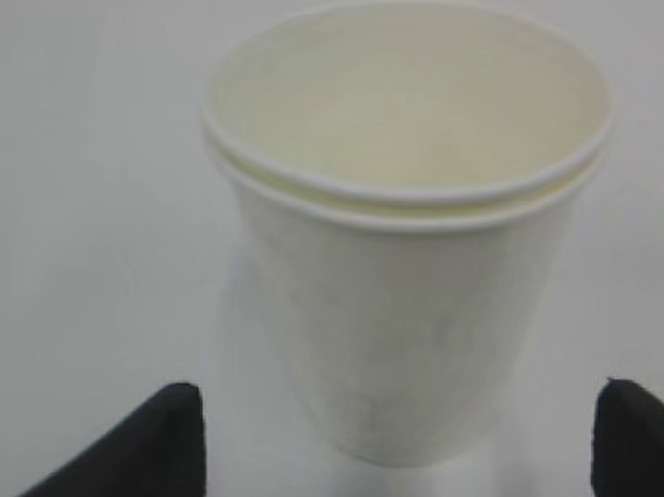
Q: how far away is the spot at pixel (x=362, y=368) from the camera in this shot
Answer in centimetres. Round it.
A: around 14 centimetres
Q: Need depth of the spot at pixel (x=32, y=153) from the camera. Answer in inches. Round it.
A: around 11 inches
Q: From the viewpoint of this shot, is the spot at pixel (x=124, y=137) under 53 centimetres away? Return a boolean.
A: true
